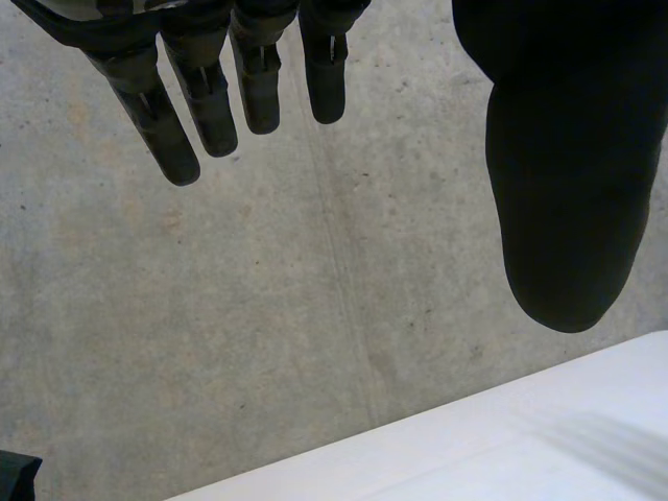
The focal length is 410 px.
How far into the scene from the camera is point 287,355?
2.182 ft

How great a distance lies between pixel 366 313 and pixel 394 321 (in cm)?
5.2

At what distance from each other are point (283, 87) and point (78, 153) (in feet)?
1.088

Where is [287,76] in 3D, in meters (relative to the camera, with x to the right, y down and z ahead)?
(-0.080, -0.298, 0.685)

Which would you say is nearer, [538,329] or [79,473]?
[79,473]

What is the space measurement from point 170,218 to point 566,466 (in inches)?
24.56

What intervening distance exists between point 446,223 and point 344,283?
0.218 m

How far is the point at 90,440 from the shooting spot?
59.2 cm

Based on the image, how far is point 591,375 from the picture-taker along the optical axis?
2.303 ft

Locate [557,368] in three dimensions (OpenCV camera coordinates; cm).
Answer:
(41.8, 21.6, 76.2)

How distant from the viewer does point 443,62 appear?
2.480 ft

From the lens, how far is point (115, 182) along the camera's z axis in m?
0.615

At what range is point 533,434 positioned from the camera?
55.2 cm

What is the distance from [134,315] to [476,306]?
578mm

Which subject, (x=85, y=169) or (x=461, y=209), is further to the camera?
(x=461, y=209)

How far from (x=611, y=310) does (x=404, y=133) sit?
55.3cm

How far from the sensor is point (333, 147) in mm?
699

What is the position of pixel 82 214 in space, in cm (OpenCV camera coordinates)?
(-37.4, -5.9, 60.3)

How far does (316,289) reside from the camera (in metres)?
0.681

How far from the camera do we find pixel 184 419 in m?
0.624

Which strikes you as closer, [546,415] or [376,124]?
[546,415]
